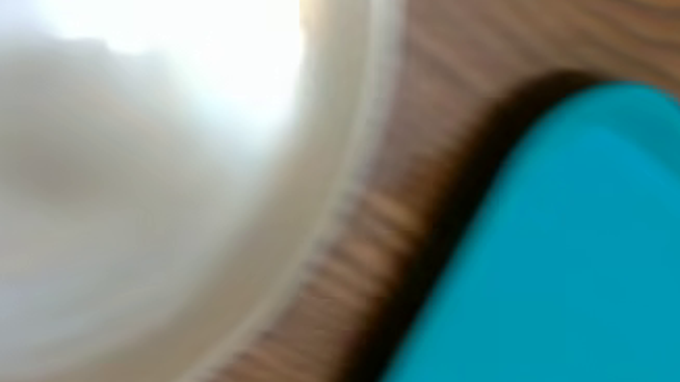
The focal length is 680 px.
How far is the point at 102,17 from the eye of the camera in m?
0.152

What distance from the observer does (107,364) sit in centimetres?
16.2

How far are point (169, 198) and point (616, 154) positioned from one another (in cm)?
14.8

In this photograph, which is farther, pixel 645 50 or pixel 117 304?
pixel 645 50

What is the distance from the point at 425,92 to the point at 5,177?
10.5 centimetres

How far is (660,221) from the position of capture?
0.242m

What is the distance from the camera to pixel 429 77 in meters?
0.191

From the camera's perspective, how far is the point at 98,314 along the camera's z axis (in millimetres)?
163

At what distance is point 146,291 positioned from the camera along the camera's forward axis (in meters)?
0.165

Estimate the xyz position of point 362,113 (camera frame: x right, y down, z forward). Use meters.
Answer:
(0.006, -0.018, 0.160)

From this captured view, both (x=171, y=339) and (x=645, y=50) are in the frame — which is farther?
(x=645, y=50)

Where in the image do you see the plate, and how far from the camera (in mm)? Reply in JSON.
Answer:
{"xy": [40, 144], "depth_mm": 154}

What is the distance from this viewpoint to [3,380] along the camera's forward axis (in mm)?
158

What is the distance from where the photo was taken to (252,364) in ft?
0.631

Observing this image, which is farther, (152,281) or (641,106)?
(641,106)

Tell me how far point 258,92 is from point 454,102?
62mm

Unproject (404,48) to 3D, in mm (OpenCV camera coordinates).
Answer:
(18, -39, 186)

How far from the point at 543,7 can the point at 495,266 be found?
83 millimetres
